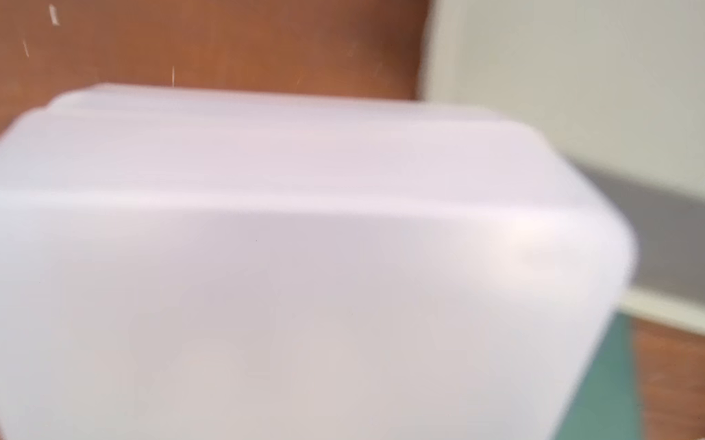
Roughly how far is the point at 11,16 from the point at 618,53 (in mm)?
280

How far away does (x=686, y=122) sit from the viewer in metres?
0.258

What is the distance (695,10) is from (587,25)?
0.053 meters

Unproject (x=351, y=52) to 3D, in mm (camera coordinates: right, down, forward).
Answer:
(-2, -74, 220)

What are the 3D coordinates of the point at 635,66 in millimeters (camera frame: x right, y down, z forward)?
(130, -68, 244)

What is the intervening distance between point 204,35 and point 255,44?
24 mm

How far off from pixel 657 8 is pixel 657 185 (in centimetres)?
7.9

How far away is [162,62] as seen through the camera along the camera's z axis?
0.659ft

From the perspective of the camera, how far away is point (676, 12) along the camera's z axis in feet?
0.801

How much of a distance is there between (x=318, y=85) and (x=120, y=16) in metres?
0.096

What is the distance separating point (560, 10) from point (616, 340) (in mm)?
147

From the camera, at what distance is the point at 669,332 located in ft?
0.933

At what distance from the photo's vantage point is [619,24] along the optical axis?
0.238 metres

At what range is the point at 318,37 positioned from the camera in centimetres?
21.5

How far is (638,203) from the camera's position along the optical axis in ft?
0.858

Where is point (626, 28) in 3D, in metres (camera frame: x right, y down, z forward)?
(0.123, -0.083, 0.239)

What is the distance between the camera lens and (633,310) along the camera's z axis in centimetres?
21.2

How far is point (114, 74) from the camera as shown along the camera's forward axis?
197 millimetres
